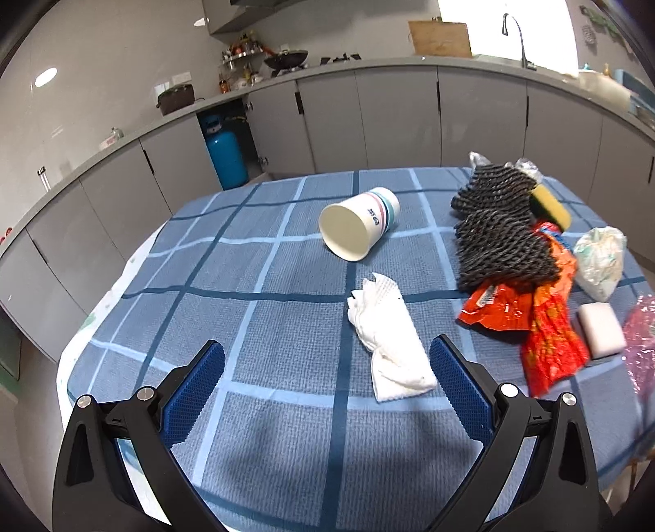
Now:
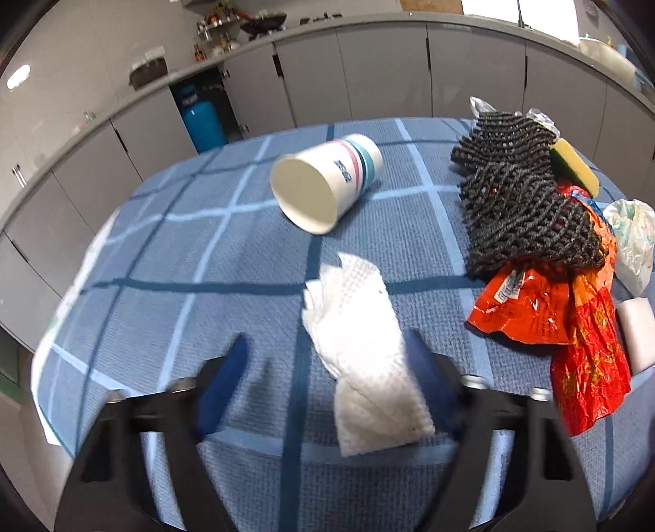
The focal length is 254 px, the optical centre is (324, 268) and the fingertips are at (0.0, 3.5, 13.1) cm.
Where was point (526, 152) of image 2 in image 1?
[511, 197]
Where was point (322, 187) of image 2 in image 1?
[360, 228]
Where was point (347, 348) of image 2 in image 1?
[379, 331]
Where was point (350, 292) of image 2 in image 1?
[380, 297]
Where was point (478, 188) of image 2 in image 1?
[468, 229]
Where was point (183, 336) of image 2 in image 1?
[248, 330]
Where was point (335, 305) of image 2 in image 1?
[371, 304]
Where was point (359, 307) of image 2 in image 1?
[386, 307]
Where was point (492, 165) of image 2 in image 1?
[479, 212]
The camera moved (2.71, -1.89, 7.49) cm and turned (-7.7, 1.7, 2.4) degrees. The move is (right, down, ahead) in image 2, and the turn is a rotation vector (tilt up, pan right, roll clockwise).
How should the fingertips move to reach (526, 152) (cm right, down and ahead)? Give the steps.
Same point in image 1: (511, 197)
Lens distortion: too large to triangulate
Depth ≈ 17.5 cm
Right of the camera ≈ 20.6 cm
Down from the camera ≈ -11.9 cm
From the fingertips = (right, down, depth) − fingertips = (20.6, -11.9, 17.5) − (0.0, 3.5, 13.1) = (20.6, -15.4, 4.4) cm
Is that point where the fingertips would close? no
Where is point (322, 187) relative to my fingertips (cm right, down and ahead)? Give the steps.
Same point in image 1: (360, 228)
Lens distortion: small
Corrected for the turn = (360, 228) rotated by (7.7, -1.7, -2.4) degrees = (351, 191)
Disparity in x = 351 − 322 = 29 px
Pixels from centre = 351 − 324 = 27 px
Depth = (focal length × move right − pixels from centre × move ahead) / disparity = (254 × 2.71 − 27 × 7.49) / 29 = (688.34 − 202.23) / 29 = 486.11 / 29 = 16.8 cm
Right of the camera ≈ -0.2 cm
Down from the camera ≈ -5.6 cm
From the fingertips = (right, down, depth) − fingertips = (-0.2, -5.6, 16.8) − (0.0, 3.5, 13.1) = (-0.2, -9.1, 3.7) cm
Is that point where the fingertips would close? no
